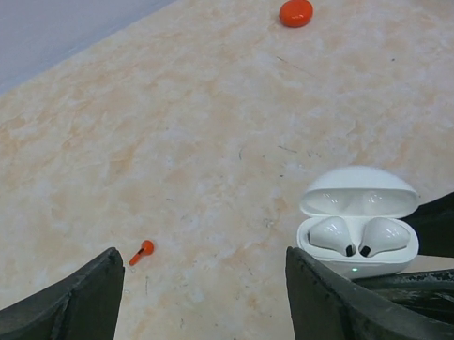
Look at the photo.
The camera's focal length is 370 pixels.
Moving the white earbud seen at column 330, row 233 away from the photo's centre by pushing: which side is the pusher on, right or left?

left

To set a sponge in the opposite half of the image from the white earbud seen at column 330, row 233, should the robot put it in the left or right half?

left

